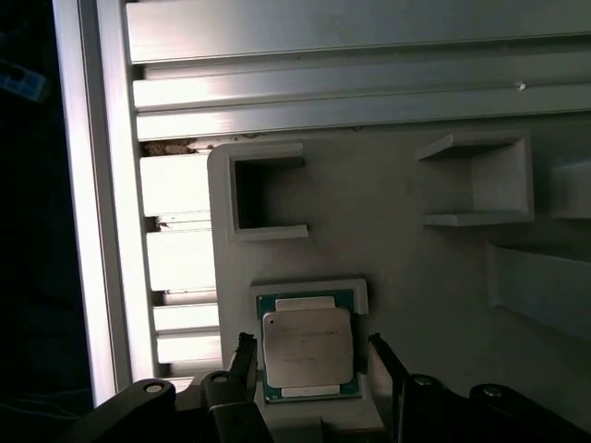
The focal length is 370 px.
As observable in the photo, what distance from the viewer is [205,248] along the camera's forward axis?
0.193 m

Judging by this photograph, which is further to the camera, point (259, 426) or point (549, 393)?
point (549, 393)

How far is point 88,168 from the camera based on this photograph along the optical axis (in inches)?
7.48

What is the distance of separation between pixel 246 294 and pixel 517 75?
18.2 centimetres

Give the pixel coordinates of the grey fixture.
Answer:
[416, 278]

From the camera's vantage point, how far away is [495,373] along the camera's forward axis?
0.192 m

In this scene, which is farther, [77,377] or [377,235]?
[77,377]

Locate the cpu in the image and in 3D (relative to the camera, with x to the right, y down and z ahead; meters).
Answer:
(307, 349), at (0.006, 0.058, 0.174)

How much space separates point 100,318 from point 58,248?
0.999 meters

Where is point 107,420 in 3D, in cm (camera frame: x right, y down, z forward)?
(-4.3, 4.5, 8.4)

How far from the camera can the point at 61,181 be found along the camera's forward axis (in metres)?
1.010

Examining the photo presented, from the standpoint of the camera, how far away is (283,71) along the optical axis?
18.9cm

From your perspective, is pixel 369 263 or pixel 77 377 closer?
pixel 369 263

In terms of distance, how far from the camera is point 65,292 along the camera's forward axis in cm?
102.9

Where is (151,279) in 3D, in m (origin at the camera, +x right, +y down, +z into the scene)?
(-0.076, 0.027, 0.194)

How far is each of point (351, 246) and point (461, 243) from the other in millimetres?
57

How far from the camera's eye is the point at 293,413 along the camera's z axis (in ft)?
0.626

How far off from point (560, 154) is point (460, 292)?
3.46 inches

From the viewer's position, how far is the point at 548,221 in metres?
0.187
